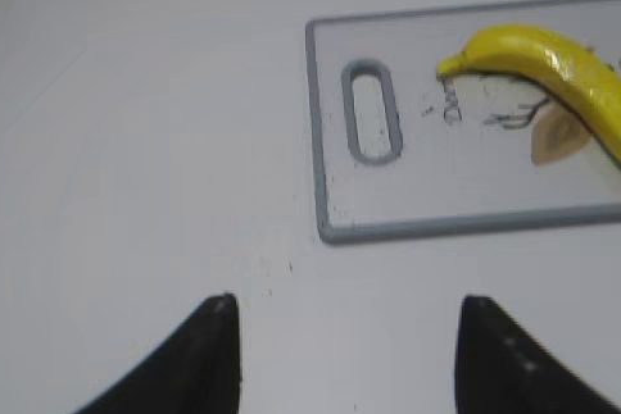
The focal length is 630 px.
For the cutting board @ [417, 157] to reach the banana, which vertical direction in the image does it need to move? Up
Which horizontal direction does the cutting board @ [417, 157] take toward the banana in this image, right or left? Right
